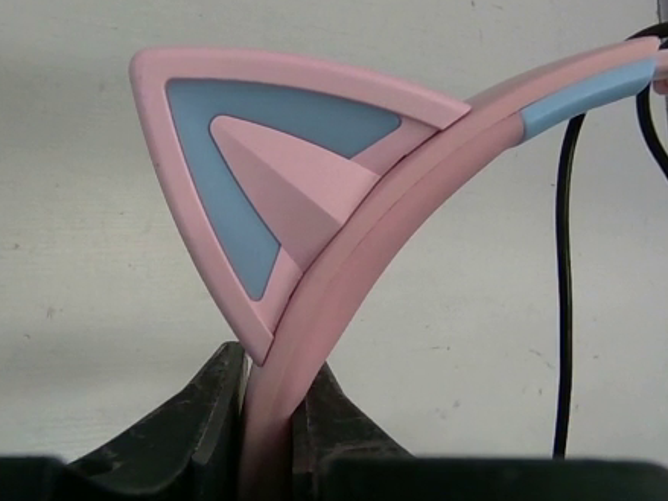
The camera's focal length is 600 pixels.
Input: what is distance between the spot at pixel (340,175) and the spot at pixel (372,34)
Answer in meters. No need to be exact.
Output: 0.44 meters
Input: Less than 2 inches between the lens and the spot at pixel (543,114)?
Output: No
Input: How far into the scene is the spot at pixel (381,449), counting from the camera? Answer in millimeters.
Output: 81 millimeters
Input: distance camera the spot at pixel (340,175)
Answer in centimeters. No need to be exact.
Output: 10 centimeters
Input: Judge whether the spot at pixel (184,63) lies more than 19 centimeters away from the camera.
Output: No
